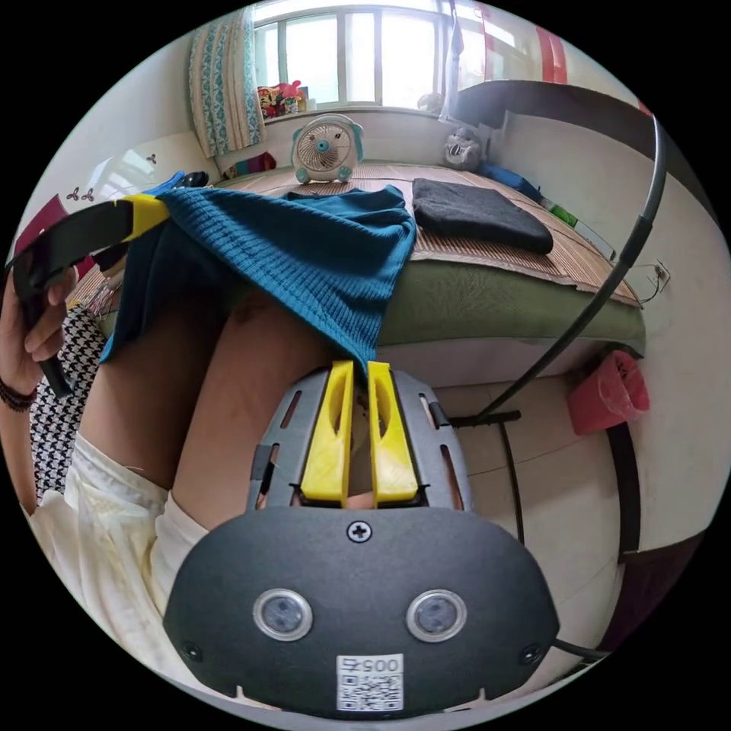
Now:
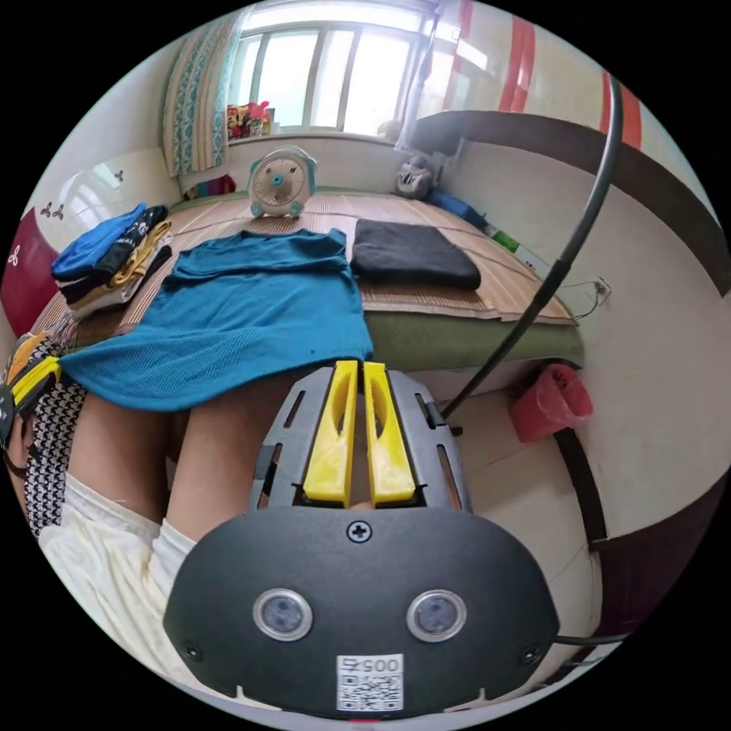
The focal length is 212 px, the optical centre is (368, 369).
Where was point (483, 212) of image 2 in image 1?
[538, 185]
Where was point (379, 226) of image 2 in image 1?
[437, 185]
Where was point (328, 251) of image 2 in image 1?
[386, 204]
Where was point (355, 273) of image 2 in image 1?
[420, 224]
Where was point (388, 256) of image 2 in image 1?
[454, 209]
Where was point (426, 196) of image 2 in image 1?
[476, 168]
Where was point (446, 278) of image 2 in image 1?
[518, 236]
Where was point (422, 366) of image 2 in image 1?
[496, 331]
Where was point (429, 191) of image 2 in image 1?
[479, 164]
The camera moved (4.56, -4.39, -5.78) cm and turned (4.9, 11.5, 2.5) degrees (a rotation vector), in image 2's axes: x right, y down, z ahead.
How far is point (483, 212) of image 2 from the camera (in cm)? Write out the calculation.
Same point in image 1: (538, 185)
Lens distortion: too large to triangulate
Depth by eye ≈ 117.5 cm
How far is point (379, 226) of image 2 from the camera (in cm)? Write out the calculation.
Same point in image 1: (437, 185)
Lens distortion: too large to triangulate
Depth by eye ≈ 60.8 cm
